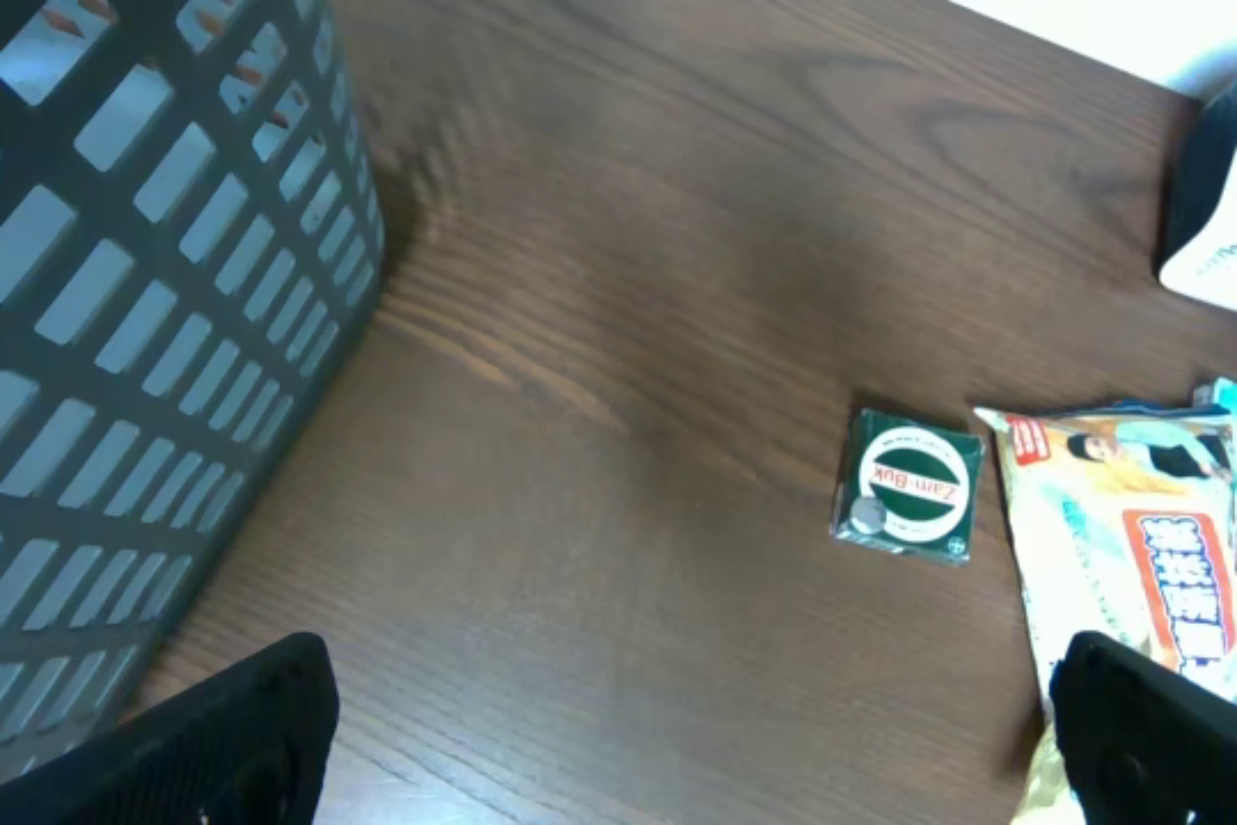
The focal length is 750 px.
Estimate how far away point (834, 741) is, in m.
0.345
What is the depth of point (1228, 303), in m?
0.433
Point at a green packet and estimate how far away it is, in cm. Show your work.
Pixel: (908, 482)
Edge pixels: (843, 473), (973, 499)
Span in the image = √((973 − 843)² + (499 − 473)²) = 133 px
True span ≈ 6.4 cm
Distance from the camera = focal length × true span / span in the image = 750 × 6.4 / 133 = 36.1 cm
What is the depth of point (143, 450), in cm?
22.3
